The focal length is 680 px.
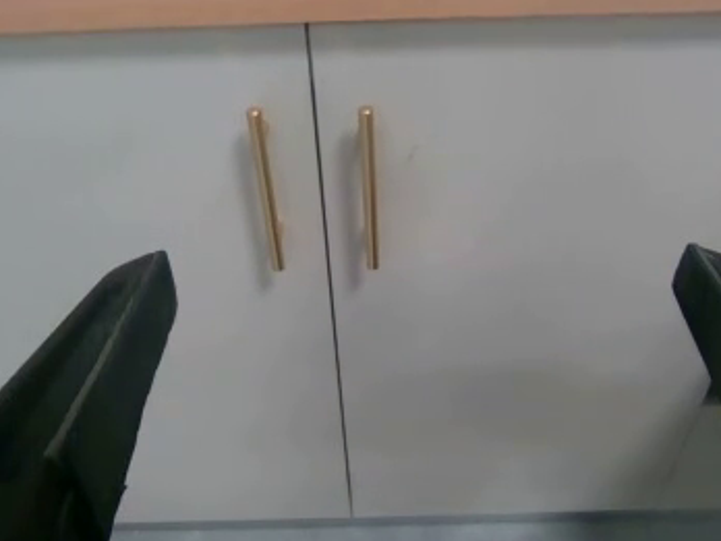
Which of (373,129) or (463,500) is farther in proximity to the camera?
(463,500)

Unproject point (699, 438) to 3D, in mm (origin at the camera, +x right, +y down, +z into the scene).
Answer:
(399, 199, 775)

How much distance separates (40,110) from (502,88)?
341 mm

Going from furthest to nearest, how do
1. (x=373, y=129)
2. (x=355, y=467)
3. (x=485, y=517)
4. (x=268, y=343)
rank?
(x=485, y=517)
(x=355, y=467)
(x=268, y=343)
(x=373, y=129)

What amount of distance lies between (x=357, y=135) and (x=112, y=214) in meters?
0.217

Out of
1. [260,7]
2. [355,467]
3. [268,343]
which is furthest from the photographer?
[355,467]

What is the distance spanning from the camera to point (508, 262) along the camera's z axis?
605 mm

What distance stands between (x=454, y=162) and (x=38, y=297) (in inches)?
15.77

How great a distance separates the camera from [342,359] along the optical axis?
0.686 m

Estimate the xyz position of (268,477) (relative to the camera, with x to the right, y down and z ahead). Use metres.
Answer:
(-0.115, 0.255, 0.818)

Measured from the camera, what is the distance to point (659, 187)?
1.818 feet

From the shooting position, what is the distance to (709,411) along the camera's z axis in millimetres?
743

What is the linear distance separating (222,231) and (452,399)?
313 mm

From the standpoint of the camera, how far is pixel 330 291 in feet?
2.052

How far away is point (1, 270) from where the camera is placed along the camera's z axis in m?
0.609

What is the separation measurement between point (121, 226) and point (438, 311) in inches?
11.59

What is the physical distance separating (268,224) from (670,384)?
1.541 ft

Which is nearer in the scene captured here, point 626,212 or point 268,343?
point 626,212

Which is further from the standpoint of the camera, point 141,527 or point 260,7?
point 141,527

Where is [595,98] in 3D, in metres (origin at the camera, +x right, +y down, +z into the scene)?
(0.174, -0.127, 0.503)

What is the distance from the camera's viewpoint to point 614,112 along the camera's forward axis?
511mm

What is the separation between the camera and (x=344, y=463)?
0.802 metres

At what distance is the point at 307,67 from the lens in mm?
485
